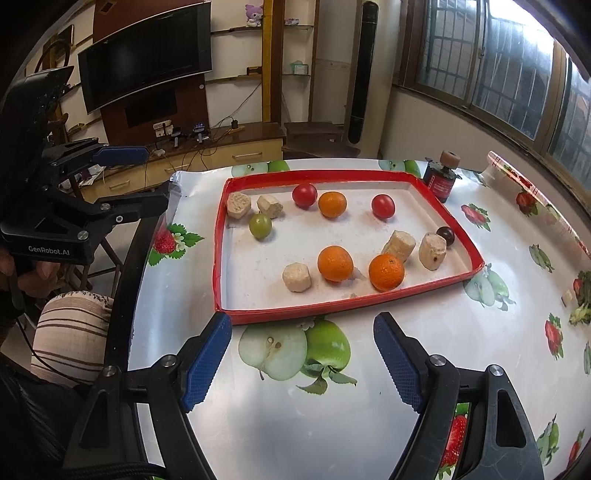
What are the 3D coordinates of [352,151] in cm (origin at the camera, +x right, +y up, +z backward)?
(27.9, 56.6, -113.9)

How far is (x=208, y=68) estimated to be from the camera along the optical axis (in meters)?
1.240

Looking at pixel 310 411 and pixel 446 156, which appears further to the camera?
pixel 446 156

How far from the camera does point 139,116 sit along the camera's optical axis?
1364mm

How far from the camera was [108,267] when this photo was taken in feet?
3.307

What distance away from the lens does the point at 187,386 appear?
6.1 cm

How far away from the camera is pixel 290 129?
137.0cm

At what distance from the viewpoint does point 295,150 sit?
3.597ft

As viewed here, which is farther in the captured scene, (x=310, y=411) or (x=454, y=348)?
(x=454, y=348)

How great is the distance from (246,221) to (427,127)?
70.18 inches

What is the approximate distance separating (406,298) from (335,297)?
0.248ft

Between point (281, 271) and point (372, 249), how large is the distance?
0.352 ft

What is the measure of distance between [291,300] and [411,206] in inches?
9.53

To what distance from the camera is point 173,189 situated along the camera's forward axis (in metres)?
0.284

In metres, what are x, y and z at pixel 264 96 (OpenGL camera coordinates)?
(-0.319, 1.376, -1.615)

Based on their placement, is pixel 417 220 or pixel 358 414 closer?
pixel 358 414

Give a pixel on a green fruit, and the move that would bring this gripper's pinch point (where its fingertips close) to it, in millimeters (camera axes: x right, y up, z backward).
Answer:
[260, 225], offset (-45, 68, -113)

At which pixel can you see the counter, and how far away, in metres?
[425, 332], 0.187 metres

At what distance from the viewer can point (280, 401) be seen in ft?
0.482
